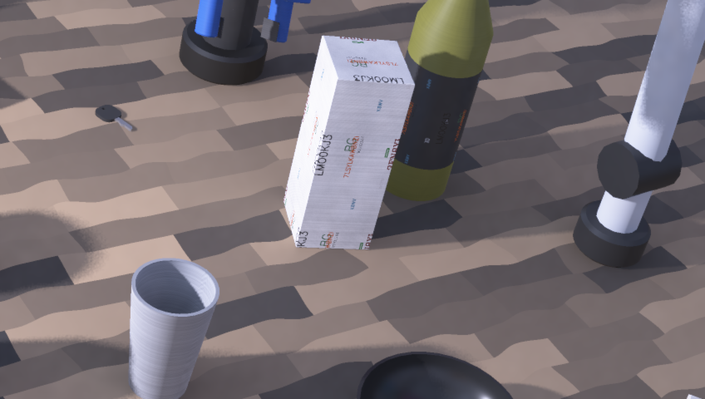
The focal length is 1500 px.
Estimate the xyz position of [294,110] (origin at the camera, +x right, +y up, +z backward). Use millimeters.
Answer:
(-62, 95, -1603)

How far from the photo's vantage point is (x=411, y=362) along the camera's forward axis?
127.7cm

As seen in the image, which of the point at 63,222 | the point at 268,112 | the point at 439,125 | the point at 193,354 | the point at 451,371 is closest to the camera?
the point at 193,354

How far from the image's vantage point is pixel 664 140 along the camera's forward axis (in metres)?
1.43

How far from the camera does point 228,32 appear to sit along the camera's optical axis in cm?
159.1

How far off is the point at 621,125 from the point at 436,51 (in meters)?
0.38

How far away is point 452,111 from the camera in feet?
4.78

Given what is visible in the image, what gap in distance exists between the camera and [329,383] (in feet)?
4.20

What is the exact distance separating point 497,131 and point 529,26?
0.852 feet

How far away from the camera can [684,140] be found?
1.73 meters

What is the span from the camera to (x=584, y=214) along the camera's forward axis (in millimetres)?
1503

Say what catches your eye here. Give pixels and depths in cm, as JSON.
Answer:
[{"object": "cup", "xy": [165, 333], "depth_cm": 116.4}, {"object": "key", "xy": [111, 115], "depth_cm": 151.7}]

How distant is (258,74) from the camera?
162.8 centimetres

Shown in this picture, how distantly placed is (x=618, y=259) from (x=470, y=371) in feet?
0.92

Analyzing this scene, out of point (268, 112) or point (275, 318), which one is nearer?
point (275, 318)

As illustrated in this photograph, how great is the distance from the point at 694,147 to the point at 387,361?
0.61 m

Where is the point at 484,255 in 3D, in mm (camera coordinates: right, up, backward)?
(129, -55, -1470)

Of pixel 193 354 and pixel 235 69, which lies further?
pixel 235 69
